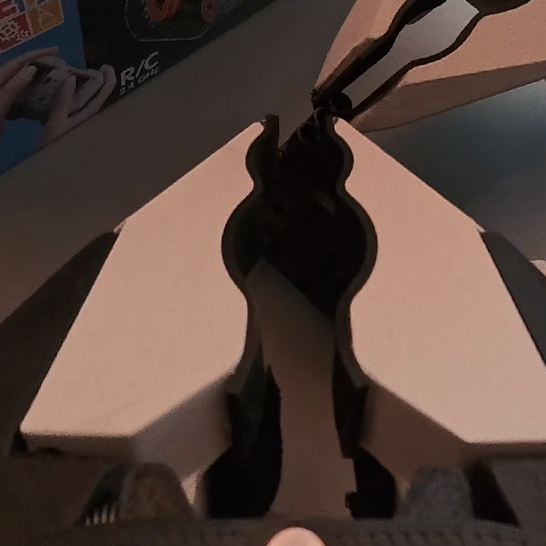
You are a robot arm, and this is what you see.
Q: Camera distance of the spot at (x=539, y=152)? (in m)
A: 0.268 metres
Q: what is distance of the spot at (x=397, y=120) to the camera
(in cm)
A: 15.3 centimetres
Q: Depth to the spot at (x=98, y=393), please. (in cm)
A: 7.3 centimetres
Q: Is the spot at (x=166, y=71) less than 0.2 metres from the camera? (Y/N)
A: N
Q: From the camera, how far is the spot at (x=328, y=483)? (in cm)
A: 20.1 centimetres
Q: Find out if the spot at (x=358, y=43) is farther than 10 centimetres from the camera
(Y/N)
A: Y
